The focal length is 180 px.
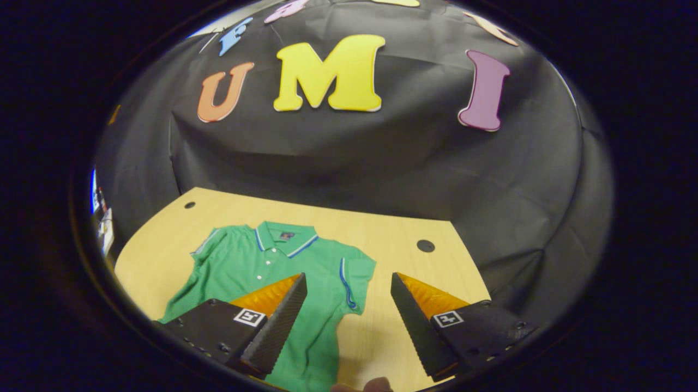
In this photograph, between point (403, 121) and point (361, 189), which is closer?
point (403, 121)

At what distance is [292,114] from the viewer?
45.6cm

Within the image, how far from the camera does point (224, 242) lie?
0.355 metres

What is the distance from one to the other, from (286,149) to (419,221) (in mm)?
515

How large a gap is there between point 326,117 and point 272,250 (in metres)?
0.427

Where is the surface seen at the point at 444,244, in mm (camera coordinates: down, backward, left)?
(145, -448, -275)

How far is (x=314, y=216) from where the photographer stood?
52.7 centimetres

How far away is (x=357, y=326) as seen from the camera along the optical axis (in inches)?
9.15

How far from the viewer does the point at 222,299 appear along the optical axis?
0.696 ft

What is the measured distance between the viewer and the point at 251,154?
1.807ft

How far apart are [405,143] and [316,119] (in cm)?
26.8

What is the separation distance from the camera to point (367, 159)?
503mm

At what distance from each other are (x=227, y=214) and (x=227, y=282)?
0.972 ft

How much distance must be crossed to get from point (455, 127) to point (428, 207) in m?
0.312

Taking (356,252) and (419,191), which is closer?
(356,252)

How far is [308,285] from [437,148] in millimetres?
503

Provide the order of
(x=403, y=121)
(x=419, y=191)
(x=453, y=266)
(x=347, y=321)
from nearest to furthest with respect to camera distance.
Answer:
1. (x=347, y=321)
2. (x=453, y=266)
3. (x=403, y=121)
4. (x=419, y=191)

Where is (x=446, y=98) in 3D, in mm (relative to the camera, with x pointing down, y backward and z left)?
(-310, -335, -255)

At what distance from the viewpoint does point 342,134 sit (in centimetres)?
46.8

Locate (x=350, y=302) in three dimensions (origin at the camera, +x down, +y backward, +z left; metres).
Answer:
(0.216, -0.277, 0.001)

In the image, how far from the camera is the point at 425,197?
1.765ft

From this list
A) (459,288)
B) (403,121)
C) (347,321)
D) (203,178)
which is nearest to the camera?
(347,321)

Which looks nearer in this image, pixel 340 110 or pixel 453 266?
pixel 453 266
